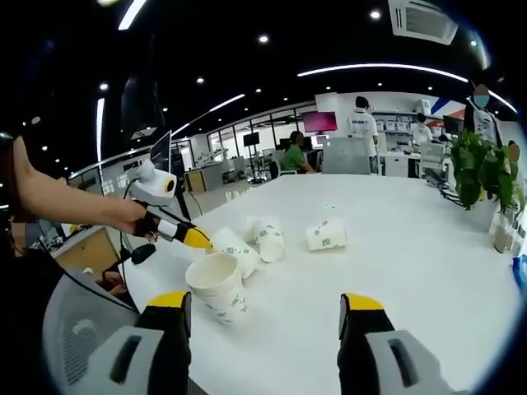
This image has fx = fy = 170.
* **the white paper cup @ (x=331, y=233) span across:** 2.3 in
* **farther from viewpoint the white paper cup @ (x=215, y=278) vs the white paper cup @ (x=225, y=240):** the white paper cup @ (x=225, y=240)
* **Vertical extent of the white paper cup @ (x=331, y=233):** 2.6 in
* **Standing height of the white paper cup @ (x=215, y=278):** 3.9 in
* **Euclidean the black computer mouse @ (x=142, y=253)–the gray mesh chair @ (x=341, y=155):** 64.1 in
